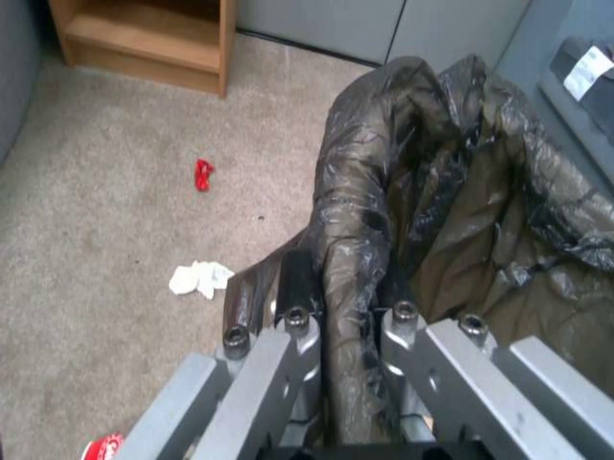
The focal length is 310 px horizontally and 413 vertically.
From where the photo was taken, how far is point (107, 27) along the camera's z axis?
33.76 inches

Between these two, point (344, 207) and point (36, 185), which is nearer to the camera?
point (344, 207)

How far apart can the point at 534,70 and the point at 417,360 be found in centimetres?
122.8

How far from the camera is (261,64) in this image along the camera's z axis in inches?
41.96

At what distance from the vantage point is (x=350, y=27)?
1.155 m

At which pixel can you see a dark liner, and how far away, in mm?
[358,192], 130 mm

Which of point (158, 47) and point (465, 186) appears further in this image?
point (158, 47)

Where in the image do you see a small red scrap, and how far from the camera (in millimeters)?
(204, 174), 751 millimeters

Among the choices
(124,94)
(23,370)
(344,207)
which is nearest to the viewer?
(344,207)

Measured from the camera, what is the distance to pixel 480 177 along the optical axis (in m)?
0.170

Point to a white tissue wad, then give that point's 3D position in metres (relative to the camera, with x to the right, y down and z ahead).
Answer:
[199,278], at (-0.204, 0.066, 0.599)

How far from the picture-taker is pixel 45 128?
0.709 metres

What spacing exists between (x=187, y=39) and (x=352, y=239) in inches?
38.94

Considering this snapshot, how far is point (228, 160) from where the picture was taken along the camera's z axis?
795 millimetres

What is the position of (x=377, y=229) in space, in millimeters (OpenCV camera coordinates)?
(28, -1, 126)

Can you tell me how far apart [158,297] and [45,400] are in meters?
0.191

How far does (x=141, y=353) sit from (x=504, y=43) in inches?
55.27

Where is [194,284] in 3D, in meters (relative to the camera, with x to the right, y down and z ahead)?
(-0.212, 0.073, 0.591)

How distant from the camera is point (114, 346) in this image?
523mm

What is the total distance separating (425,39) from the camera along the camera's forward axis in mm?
1187

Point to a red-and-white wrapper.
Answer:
(103, 446)
